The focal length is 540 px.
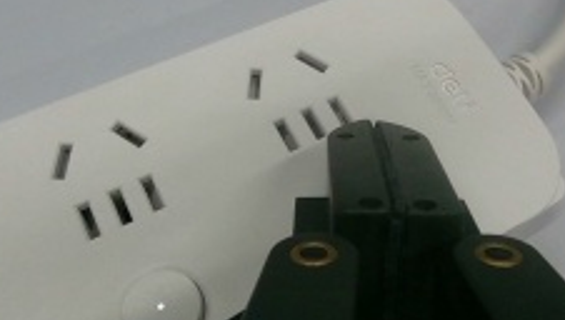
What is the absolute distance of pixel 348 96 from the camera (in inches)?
4.86

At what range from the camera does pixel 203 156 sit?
4.62 inches

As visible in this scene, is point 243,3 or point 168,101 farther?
point 243,3

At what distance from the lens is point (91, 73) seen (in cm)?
16.5

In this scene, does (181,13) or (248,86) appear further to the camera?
(181,13)

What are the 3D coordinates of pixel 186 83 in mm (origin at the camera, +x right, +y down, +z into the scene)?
(-21, -17, 126)

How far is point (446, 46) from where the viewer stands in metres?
0.129

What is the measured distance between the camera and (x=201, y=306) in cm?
10.1

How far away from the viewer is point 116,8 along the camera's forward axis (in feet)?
0.575

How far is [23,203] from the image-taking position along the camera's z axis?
11.2cm

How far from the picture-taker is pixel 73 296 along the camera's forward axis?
103 millimetres

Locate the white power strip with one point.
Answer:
[116,211]

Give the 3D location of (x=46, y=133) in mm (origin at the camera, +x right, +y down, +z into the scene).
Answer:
(-50, -5, 120)

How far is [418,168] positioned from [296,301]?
0.036 metres

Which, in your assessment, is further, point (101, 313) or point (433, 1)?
point (433, 1)

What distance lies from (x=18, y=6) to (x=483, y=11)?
14.5 cm

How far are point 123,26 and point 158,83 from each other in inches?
2.17

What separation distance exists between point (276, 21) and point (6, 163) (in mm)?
67
